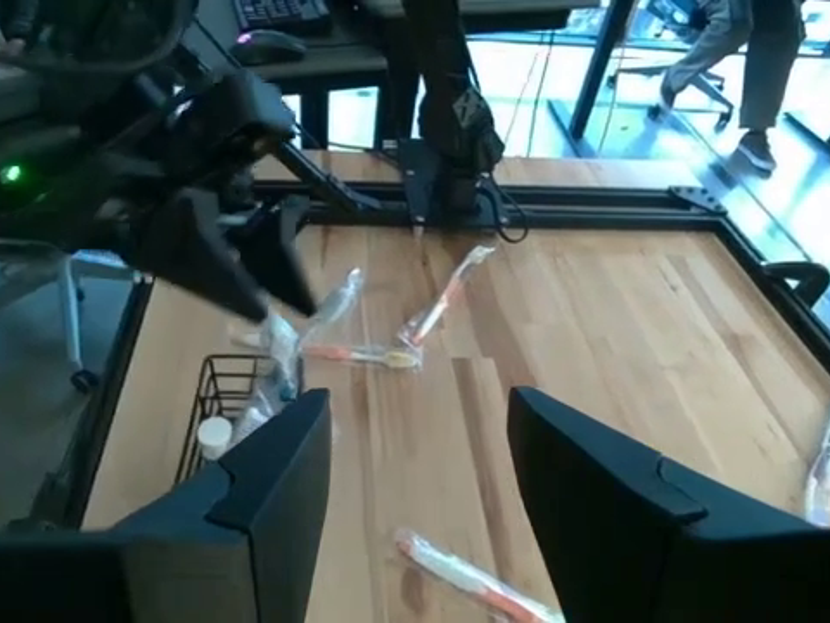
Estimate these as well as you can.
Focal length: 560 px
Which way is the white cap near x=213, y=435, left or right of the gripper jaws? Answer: Left
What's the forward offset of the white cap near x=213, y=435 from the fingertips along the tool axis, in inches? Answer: 8.9 in
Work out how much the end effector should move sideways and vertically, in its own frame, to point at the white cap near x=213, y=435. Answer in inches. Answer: Left 4.7 in, then down 6.1 in
